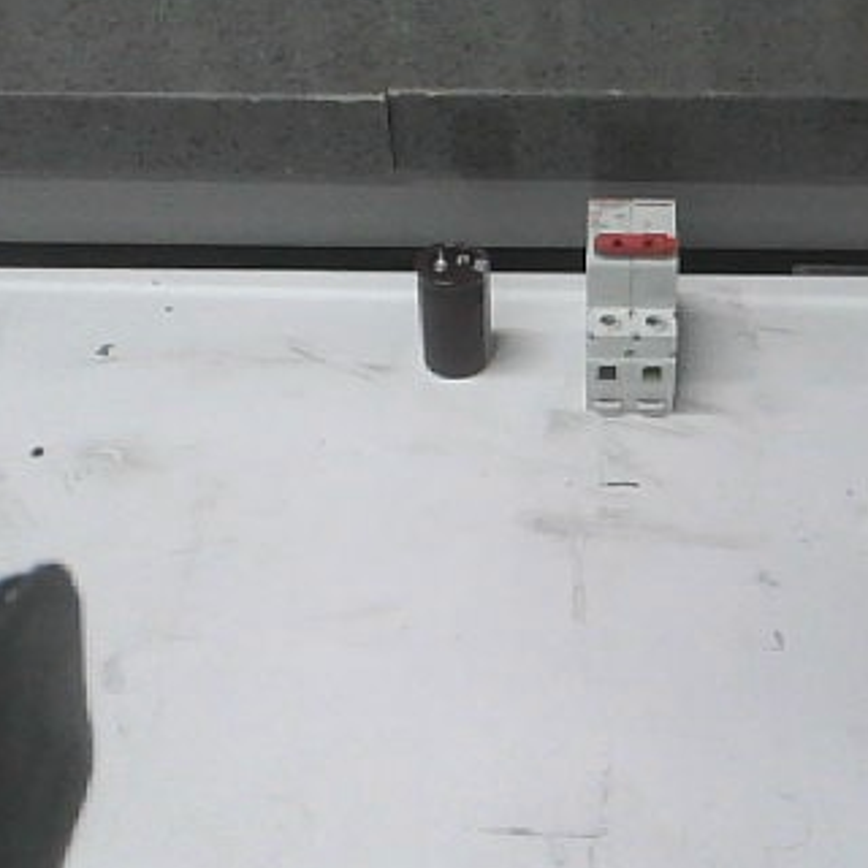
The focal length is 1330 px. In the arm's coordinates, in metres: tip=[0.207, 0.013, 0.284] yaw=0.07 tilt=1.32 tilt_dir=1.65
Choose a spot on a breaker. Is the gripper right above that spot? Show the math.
Breaker: at (627, 256)
Where the gripper would land: below the image
Offset right in the image: about 0.037 m
Offset up in the image: about 0.357 m
Image right, in the arm's axes = (cos(yaw), sin(yaw)) = (cos(0.07), sin(0.07)) = (0.998, 0.070)
Image up, in the arm's axes = (-sin(yaw), cos(yaw)) = (-0.070, 0.998)
Move = offset right * image right + offset up * image up = 0.037 * (0.998, 0.070) + 0.357 * (-0.070, 0.998) = (0.012, 0.359) m
Target = tip + move = (0.207, 0.013) + (0.012, 0.359) = (0.219, 0.372) m
Length of the move = sqrt(0.012^2 + 0.359^2) = 0.359 m
Lined up (within 0.02 m)? 0.359 >= 0.02, so no
